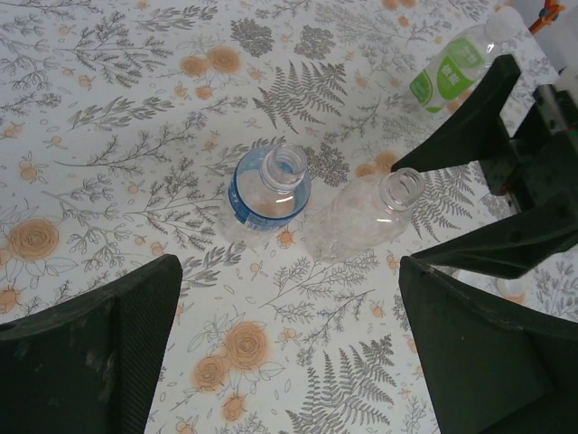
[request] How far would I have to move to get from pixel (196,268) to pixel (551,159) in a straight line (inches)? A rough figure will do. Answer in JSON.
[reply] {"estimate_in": 12}
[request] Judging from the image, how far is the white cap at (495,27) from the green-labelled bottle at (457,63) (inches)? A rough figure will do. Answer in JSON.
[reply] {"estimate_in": 2}
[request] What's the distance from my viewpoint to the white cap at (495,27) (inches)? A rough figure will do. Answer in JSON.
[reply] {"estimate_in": 15}
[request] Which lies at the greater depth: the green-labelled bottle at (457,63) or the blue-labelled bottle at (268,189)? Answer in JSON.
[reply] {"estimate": "green-labelled bottle"}
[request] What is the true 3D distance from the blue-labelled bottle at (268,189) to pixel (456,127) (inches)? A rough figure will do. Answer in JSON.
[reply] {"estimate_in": 6}
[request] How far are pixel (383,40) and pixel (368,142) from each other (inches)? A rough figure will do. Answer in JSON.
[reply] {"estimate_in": 8}
